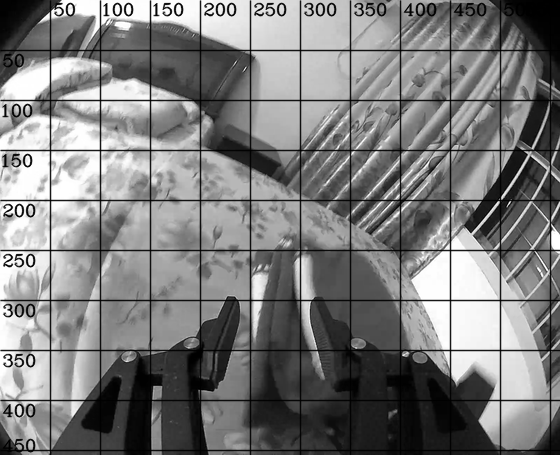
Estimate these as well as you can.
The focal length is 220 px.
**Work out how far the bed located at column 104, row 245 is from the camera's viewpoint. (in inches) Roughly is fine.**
7

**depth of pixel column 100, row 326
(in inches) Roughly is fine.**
5

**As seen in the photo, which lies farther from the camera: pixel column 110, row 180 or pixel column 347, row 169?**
pixel column 347, row 169

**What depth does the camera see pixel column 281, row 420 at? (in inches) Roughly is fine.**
6

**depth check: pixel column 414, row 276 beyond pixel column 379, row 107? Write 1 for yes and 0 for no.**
0

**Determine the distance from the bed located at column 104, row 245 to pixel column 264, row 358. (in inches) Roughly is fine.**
7

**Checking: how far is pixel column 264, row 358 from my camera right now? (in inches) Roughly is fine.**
6

